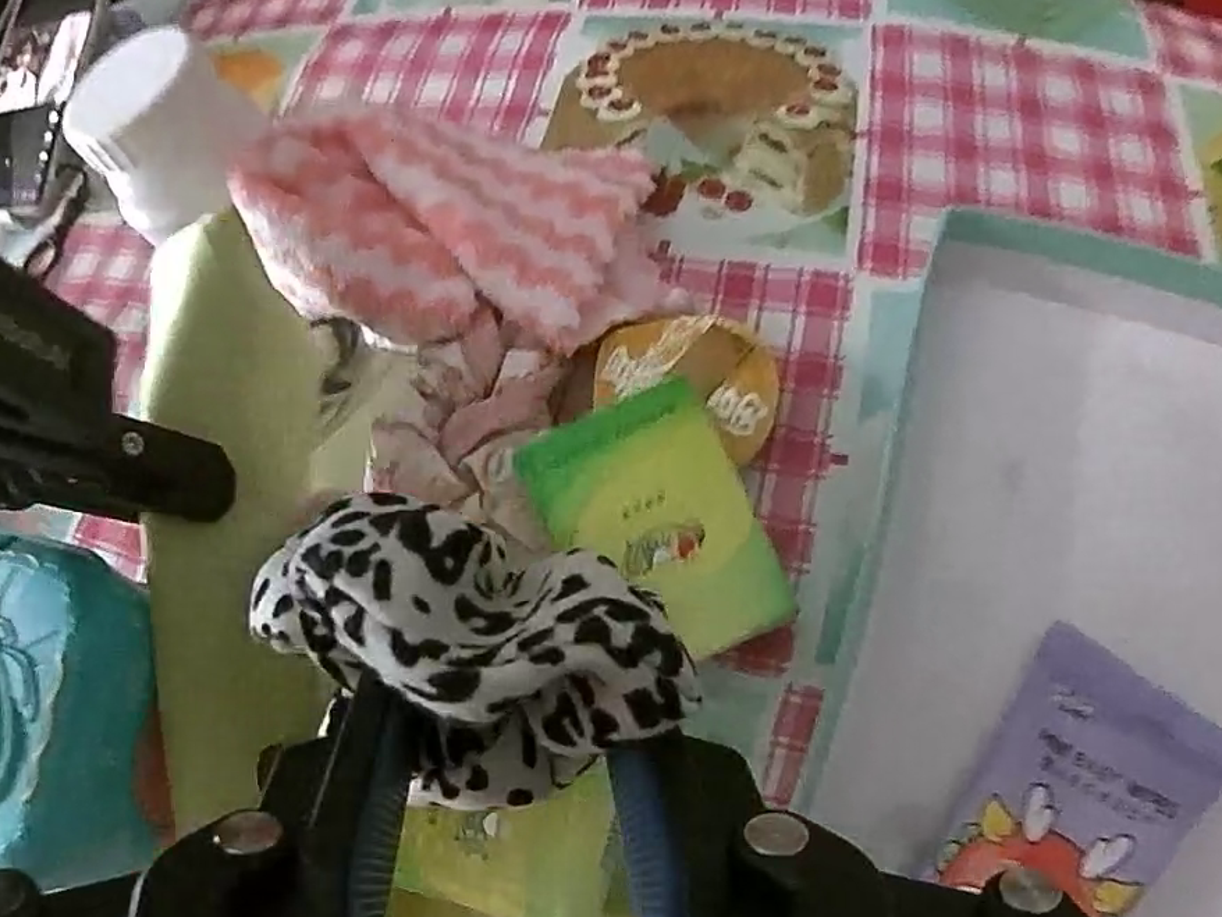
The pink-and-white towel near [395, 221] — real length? approx. 121 millimetres
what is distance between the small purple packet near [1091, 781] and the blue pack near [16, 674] approx. 237 millimetres
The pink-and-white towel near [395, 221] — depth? approx. 250 millimetres
